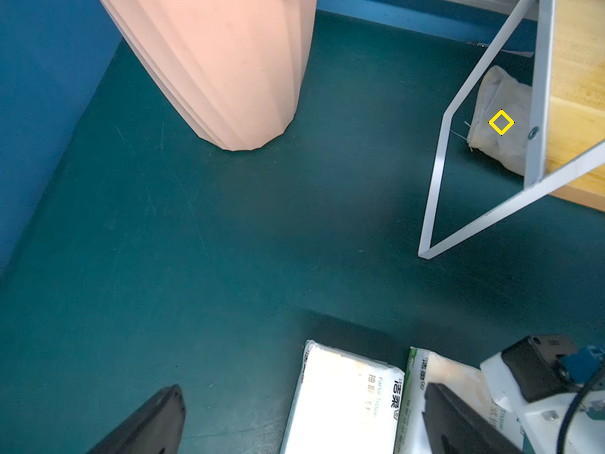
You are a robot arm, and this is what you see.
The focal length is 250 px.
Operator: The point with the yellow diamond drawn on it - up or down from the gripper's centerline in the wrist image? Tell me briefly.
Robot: Shift up.
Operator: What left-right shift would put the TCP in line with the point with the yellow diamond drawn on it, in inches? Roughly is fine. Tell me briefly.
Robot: I'd say 10 in right.
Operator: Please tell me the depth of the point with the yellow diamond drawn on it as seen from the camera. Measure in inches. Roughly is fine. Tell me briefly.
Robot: Somewhere near 13 in.
